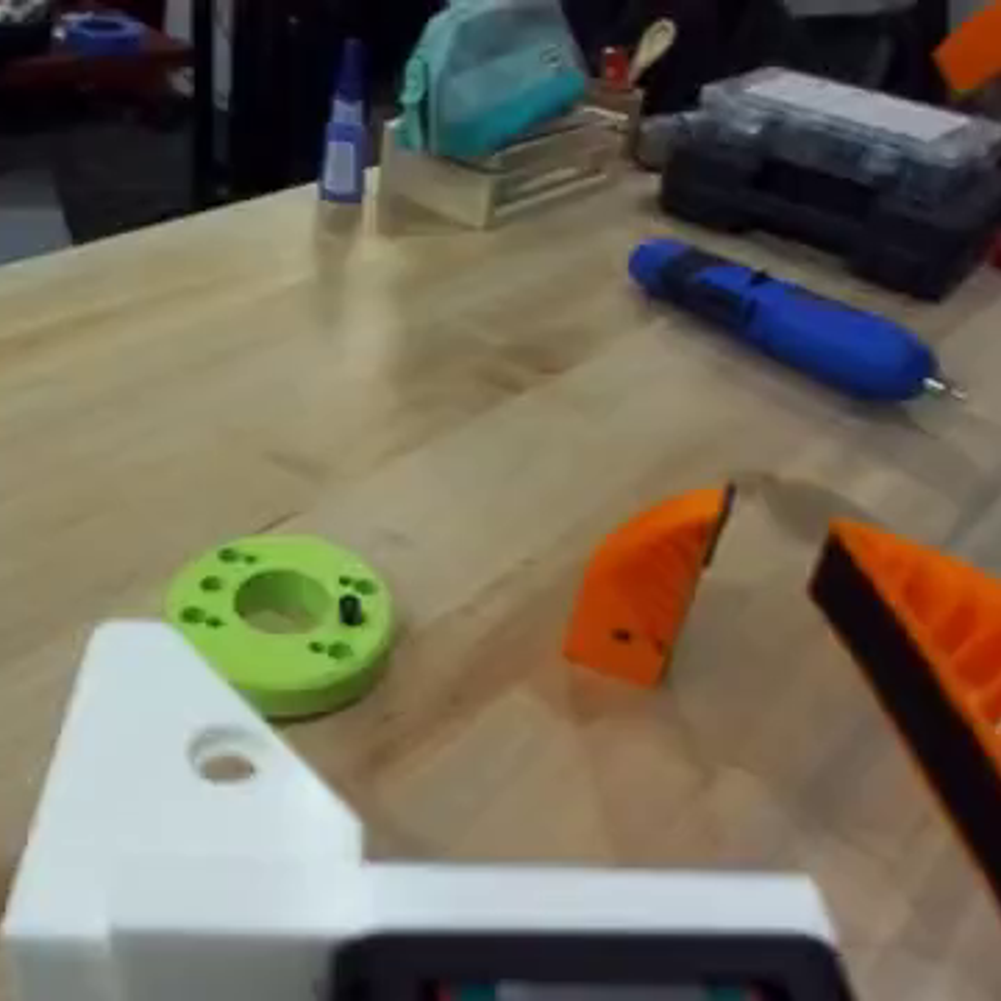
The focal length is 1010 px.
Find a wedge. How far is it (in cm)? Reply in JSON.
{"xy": [646, 582], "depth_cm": 38.0}
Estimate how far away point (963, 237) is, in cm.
70.7
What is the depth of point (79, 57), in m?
1.475
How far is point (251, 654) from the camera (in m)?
0.371
